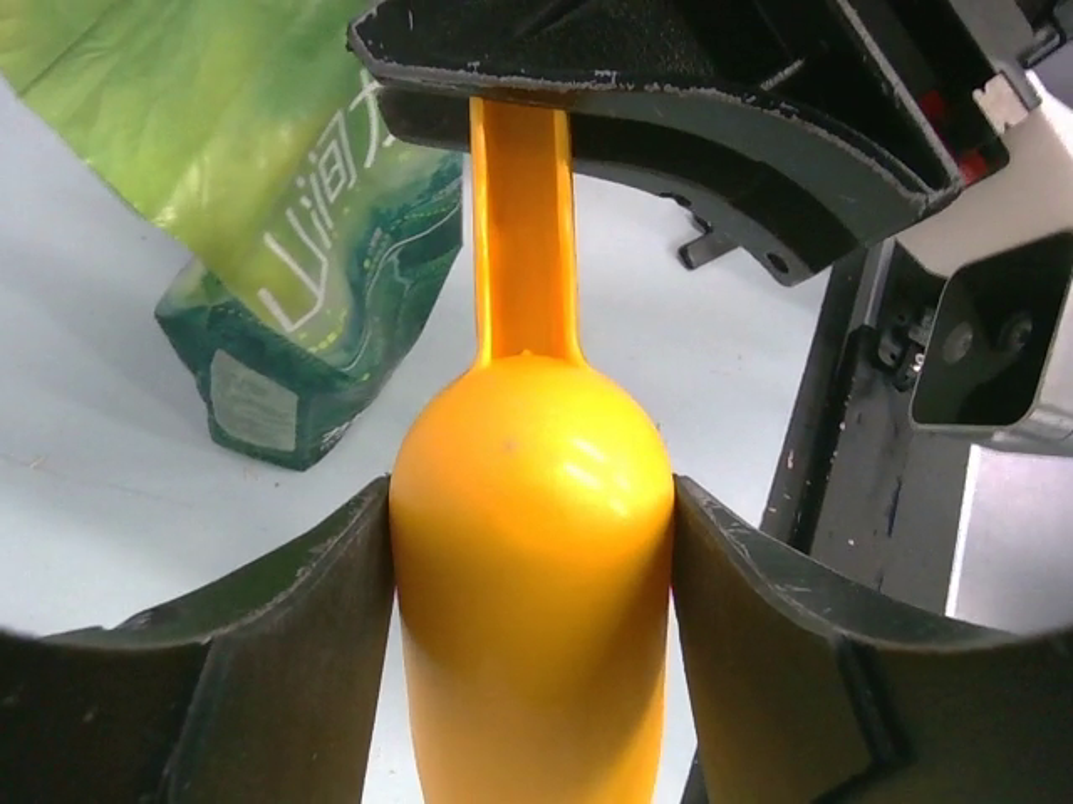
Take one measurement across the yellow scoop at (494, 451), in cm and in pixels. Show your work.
Actual size: about 5.1 cm
Opposite edges: (401, 451), (664, 451)
Size in pixels = 664 - 401 = 263 px
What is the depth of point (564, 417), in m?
0.119
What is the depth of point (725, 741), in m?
0.107
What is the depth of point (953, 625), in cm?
7.4
